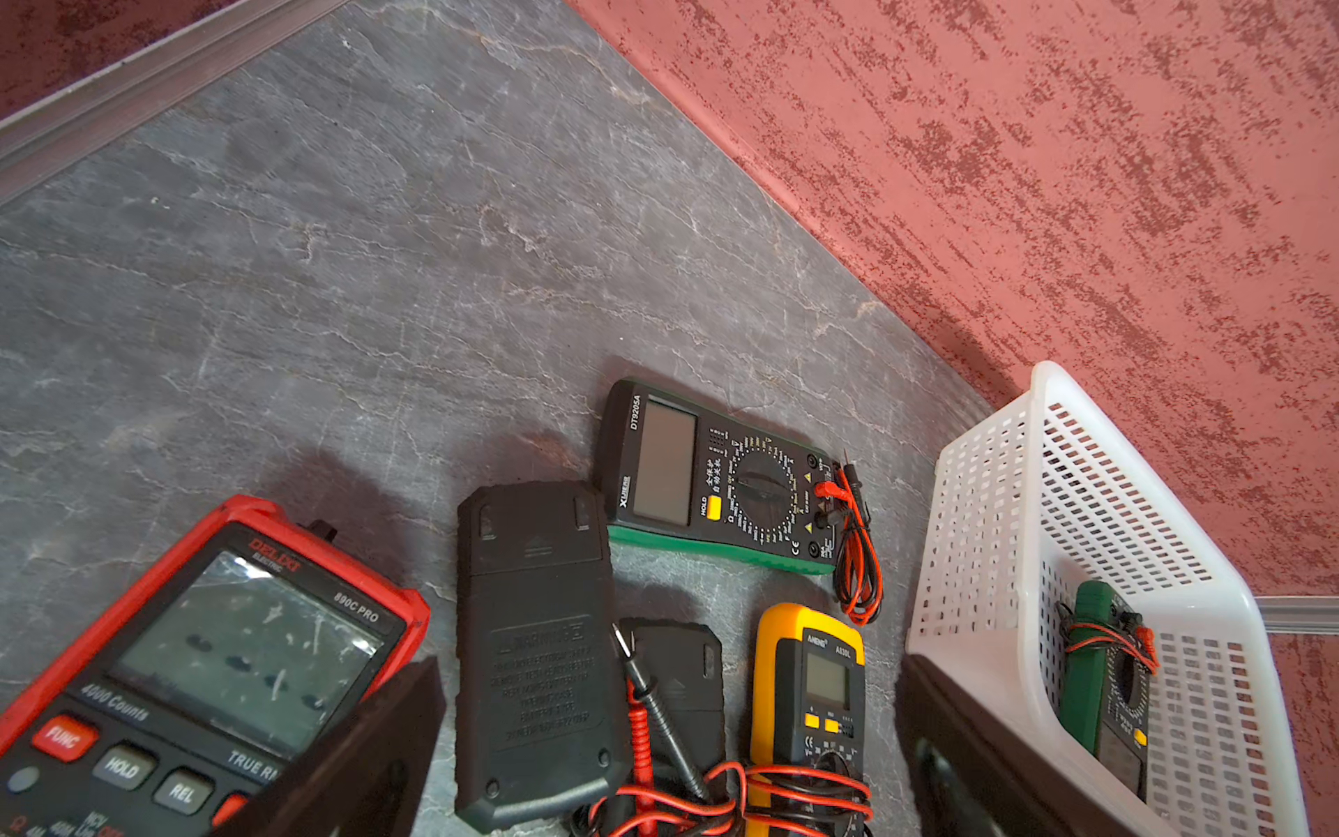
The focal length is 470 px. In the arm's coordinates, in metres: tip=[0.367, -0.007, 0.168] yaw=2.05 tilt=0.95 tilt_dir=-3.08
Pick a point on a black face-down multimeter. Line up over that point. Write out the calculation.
Black face-down multimeter: pixel (535, 653)
Where the gripper would land: (527, 647)
Gap right in the picture ~ 0.003 m
Gap up in the picture ~ -0.003 m
Picture right, in the arm's axes = (cos(yaw), sin(yaw)) = (cos(2.05), sin(2.05)) = (-0.461, 0.887)
Picture up, in the arm's axes = (-sin(yaw), cos(yaw)) = (-0.887, -0.461)
Move = gap right * picture right + gap up * picture up = 0.003 * (-0.461, 0.887) + (-0.003) * (-0.887, -0.461) = (0.001, 0.004) m
Goal = tip + move = (0.367, -0.007) + (0.001, 0.004) = (0.368, -0.003) m
Distance to move = sqrt(0.001**2 + 0.004**2) = 0.004 m
Already lined up (within 0.02 m)? 0.004 < 0.02, so yes
